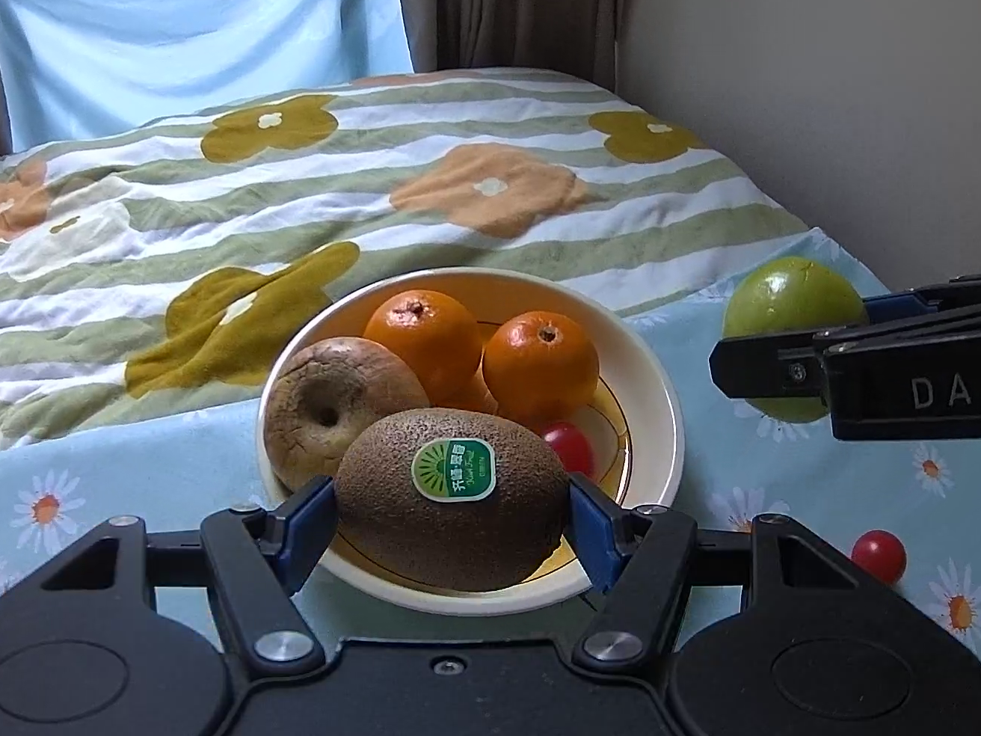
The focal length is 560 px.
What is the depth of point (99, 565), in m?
0.081
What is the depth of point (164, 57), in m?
1.162
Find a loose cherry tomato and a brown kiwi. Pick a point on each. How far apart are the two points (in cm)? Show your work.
Loose cherry tomato: at (878, 556), depth ~ 20.2 cm
Brown kiwi: at (451, 500), depth ~ 12.5 cm
Offset in the image plane ~ 22.2 cm
Depth offset = 20.2 - 12.5 = 7.7 cm
Straight-line distance = sqrt(offset in the image plane**2 + depth offset**2) = sqrt(22.2**2 + 7.7**2) = 23.5 cm
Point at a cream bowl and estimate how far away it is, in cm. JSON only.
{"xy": [664, 432], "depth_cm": 25.1}
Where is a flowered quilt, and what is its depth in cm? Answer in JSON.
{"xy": [383, 170], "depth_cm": 85.0}
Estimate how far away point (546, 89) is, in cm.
113.3
